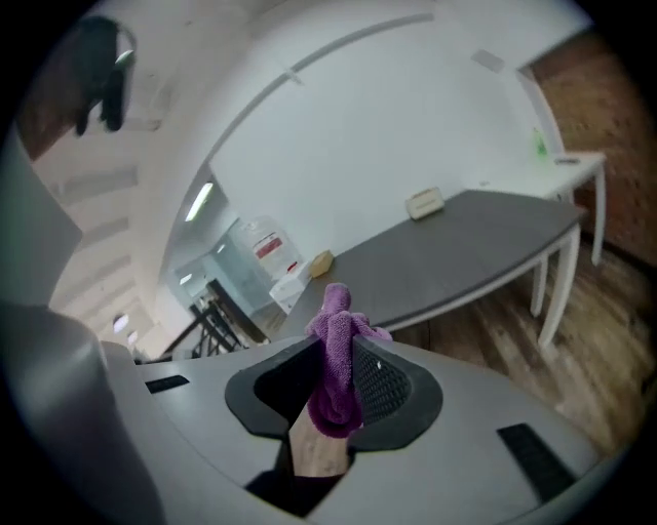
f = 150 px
Query: Point to the cloth, then give the depth in m.
Result: [336, 353], 0.095 m
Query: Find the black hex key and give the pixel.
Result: no black hex key in this image
Query: Verify: the point at [300, 349] has smaller depth from the camera than the point at [249, 329].
Result: yes
